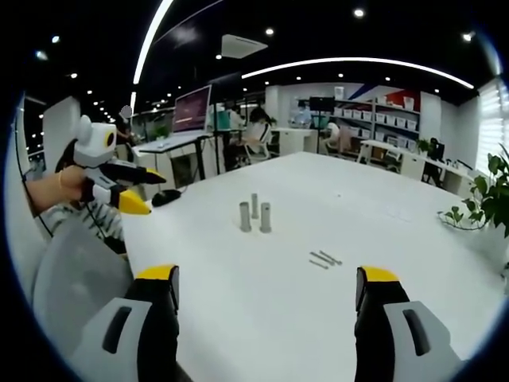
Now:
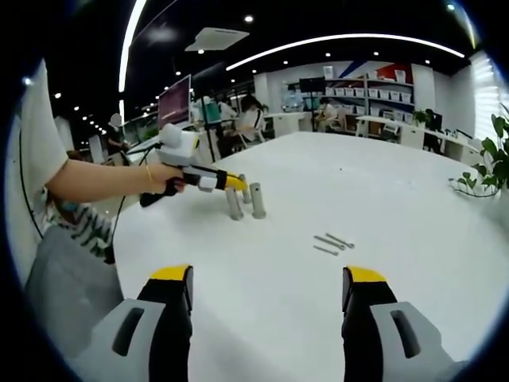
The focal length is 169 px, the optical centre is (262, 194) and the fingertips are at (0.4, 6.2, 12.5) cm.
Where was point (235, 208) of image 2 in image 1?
[245, 222]
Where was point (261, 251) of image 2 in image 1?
[265, 260]
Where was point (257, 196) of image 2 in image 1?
[266, 214]
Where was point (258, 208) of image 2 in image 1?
[266, 223]
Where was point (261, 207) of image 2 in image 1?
[268, 223]
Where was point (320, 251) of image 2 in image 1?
[314, 265]
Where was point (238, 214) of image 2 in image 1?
[247, 227]
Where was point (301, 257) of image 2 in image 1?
[298, 268]
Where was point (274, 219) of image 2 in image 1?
[278, 234]
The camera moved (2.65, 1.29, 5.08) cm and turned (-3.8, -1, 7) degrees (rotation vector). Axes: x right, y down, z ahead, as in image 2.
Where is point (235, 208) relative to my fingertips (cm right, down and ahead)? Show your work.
In image 1: (245, 222)
Lens distortion: small
Corrected for the turn = (245, 222) rotated by (3.8, 1, -7) degrees = (251, 212)
Parallax in x = 251 - 235 = 16 px
Pixels from centre = 251 - 262 = -11 px
Depth = (focal length * move right - pixels from centre * move ahead) / parallax = (169 * 2.65 - (-11) * 5.08) / 16 = (447.85 - (-55.88)) / 16 = 503.73 / 16 = 31.5 cm
Right of the camera ~ -5.2 cm
Down from the camera ~ 2.7 cm
From the fingertips = (right, down, depth) - fingertips = (-5.2, 2.7, 31.5) - (0.4, 6.2, 12.5) = (-5.6, -3.5, 19.0) cm
Would the fingertips close on that exact spot? no
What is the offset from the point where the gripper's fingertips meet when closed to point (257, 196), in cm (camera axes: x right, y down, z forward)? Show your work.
In image 1: (266, 214)
Lens distortion: small
Corrected for the turn = (266, 214) rotated by (3.8, 1, -7) degrees = (271, 202)
Parallax in x = 271 - 257 = 14 px
Pixels from centre = 271 - 262 = 9 px
Depth = (focal length * move right - pixels from centre * move ahead) / parallax = (169 * 2.65 - 9 * 5.08) / 14 = (447.85 - 45.72) / 14 = 402.13 / 14 = 28.7 cm
Right of the camera = (x - centre x) * depth / focal length = (257 - 262) * 28.7 / 169 = -0.8 cm
Down from the camera = (y - centre y) * depth / focal length = (196 - 194) * 28.7 / 169 = 0.3 cm
From the fingertips = (right, down, depth) - fingertips = (-0.8, 0.3, 28.7) - (0.4, 6.2, 12.5) = (-1.2, -5.9, 16.2) cm
Would the fingertips close on that exact spot? no
